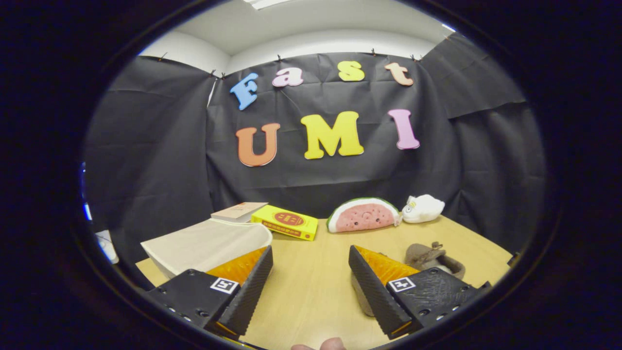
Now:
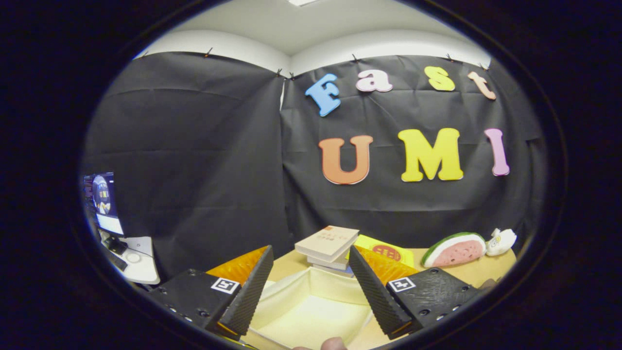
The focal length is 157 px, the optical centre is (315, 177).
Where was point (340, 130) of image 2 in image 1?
[254, 120]
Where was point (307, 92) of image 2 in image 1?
[231, 90]
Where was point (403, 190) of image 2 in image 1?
[308, 167]
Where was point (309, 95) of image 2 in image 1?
[233, 92]
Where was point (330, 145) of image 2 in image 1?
[245, 134]
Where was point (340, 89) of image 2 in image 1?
[259, 86]
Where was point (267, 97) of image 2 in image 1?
[198, 95]
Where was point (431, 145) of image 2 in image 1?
[330, 126]
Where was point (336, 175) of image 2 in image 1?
[249, 158]
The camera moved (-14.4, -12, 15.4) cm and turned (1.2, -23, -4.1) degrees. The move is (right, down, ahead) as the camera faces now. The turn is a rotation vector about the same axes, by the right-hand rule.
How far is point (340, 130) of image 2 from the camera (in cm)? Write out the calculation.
Same point in image 1: (254, 120)
Lens distortion: too large to triangulate
Depth ≈ 93.0 cm
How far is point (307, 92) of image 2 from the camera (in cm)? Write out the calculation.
Same point in image 1: (231, 90)
Lens distortion: too large to triangulate
Depth ≈ 103.8 cm
